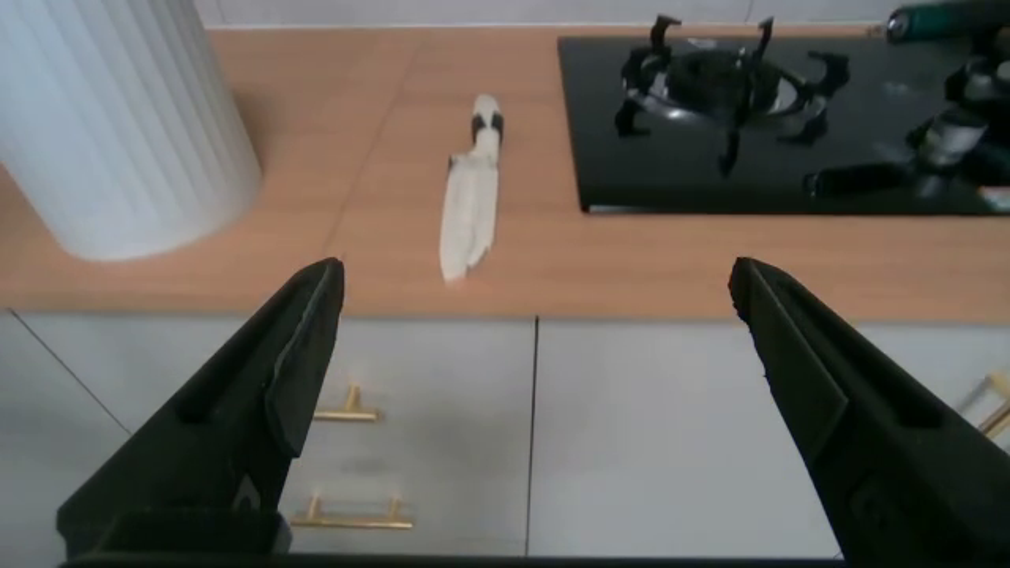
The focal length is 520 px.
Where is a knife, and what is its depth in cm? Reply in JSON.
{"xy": [471, 186], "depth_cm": 42.4}
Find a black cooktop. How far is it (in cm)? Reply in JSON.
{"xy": [650, 174], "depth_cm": 45.0}
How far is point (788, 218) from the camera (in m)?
0.410
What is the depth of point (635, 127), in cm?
51.0
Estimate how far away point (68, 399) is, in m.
0.458
